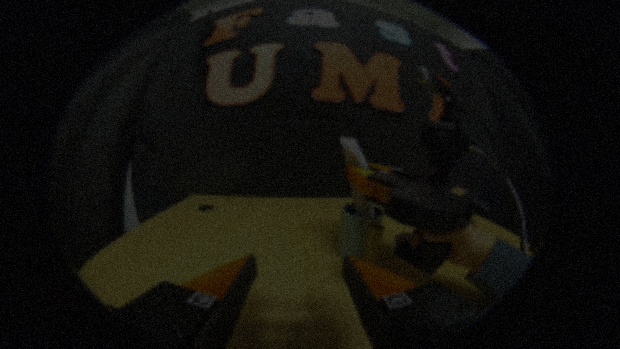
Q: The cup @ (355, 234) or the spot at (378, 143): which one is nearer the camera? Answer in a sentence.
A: The cup @ (355, 234) and the spot at (378, 143) differ in depth, and the closer of them is the cup @ (355, 234).
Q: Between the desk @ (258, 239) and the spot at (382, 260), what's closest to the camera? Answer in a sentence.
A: Looking at the desk @ (258, 239) and the spot at (382, 260), what sits nearer the lens is the spot at (382, 260).
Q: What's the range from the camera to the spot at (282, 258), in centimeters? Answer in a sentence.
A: The distance between the camera and the spot at (282, 258) comes out to 30 centimetres.
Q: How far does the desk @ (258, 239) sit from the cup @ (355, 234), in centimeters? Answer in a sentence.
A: A string stretched from the cup @ (355, 234) to the desk @ (258, 239) would measure 23 centimetres.
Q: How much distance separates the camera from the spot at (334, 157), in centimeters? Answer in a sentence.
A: The spot at (334, 157) is at a depth of 65 centimetres.
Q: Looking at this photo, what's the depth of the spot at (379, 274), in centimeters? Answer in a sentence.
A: Measured from the camera, the spot at (379, 274) is 10 centimetres away.
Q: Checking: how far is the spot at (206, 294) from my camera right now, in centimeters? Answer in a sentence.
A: The distance between the camera and the spot at (206, 294) comes out to 6 centimetres.
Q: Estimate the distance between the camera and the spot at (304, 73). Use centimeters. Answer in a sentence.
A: The spot at (304, 73) sits 53 centimetres from the camera.
